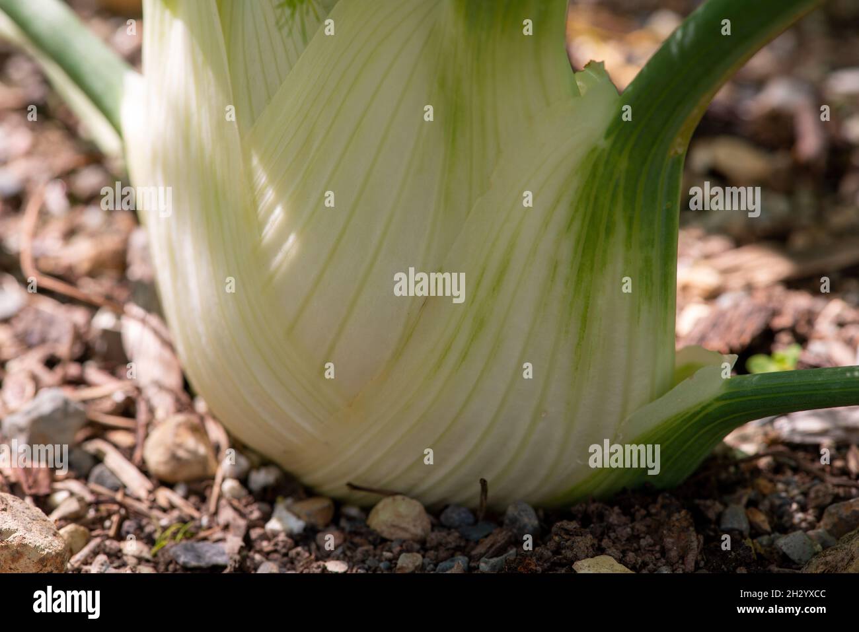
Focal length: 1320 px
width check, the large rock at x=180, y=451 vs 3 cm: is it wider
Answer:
no
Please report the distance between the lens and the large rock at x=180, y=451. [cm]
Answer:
I'd say 24.4 cm.
